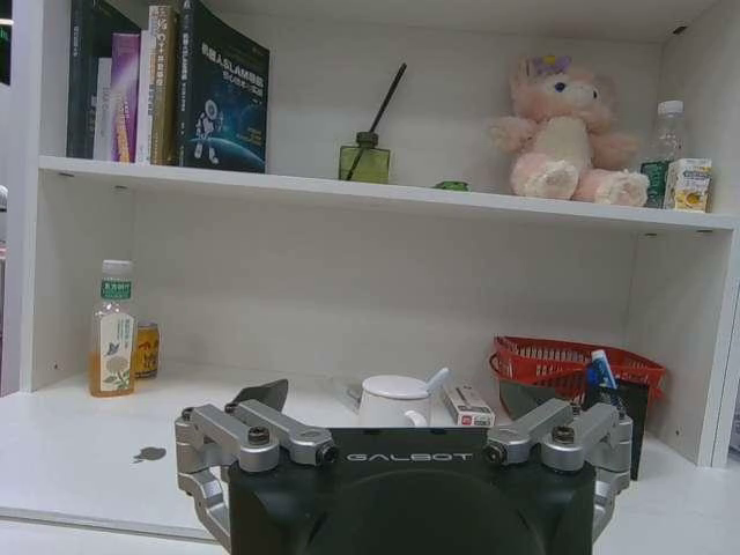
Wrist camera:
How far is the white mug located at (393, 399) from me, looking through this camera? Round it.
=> 0.51 m
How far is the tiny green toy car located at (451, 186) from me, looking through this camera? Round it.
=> 0.61 m
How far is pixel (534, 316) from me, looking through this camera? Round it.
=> 0.85 m
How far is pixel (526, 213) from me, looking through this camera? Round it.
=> 0.64 m
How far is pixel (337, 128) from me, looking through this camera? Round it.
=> 0.83 m
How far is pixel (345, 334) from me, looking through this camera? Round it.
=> 0.86 m
